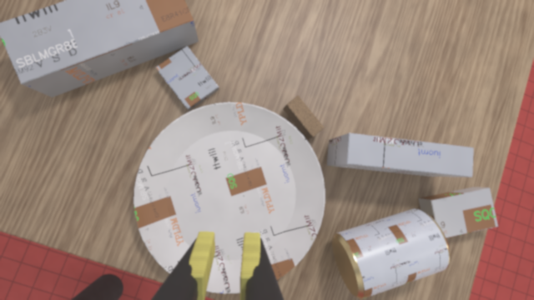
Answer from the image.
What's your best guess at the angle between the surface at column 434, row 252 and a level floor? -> 4 deg
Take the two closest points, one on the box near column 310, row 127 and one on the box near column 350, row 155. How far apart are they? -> 1.8 cm
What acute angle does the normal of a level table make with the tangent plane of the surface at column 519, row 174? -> 90 deg
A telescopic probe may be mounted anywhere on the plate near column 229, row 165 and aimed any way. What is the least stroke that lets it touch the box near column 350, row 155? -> 1.5 cm
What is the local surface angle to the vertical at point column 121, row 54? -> 0 deg
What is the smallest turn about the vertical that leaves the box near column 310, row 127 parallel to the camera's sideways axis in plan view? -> 51 deg
